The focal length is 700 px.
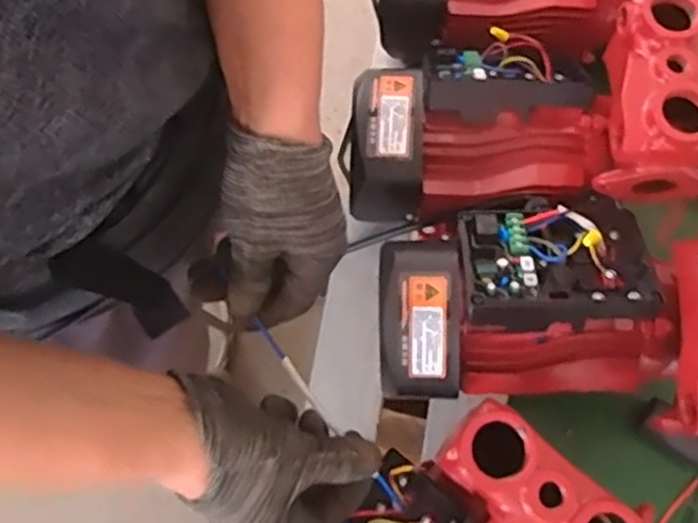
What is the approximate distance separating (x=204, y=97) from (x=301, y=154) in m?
0.095

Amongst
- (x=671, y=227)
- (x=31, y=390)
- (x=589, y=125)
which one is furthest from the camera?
(x=671, y=227)

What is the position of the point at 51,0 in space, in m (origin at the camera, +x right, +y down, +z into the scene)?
(-0.113, -0.100, 0.270)

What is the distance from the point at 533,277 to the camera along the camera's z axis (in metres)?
0.457

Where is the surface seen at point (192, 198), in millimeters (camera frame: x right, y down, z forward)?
(-112, -45, 508)

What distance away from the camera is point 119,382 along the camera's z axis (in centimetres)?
39.1

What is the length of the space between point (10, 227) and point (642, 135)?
0.359m

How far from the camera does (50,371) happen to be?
373 millimetres

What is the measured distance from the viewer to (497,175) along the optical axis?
52.5 cm

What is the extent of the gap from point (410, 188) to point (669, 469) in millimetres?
312

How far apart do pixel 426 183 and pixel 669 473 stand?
1.011ft

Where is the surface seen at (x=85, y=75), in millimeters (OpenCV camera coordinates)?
(-113, -81, 306)

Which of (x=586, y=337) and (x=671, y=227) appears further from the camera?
(x=671, y=227)

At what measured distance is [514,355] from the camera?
0.471m

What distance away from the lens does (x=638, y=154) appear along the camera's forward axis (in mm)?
439

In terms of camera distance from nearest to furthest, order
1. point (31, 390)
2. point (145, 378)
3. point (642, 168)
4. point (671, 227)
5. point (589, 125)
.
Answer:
point (31, 390)
point (145, 378)
point (642, 168)
point (589, 125)
point (671, 227)

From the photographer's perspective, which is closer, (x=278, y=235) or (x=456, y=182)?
(x=278, y=235)

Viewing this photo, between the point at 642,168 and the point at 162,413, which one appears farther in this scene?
the point at 642,168

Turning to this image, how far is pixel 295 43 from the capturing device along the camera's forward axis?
1.270ft

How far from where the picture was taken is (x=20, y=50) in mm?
271

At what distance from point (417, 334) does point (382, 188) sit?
0.133m

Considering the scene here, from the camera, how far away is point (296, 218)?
0.410m

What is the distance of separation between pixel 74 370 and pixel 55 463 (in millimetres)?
49
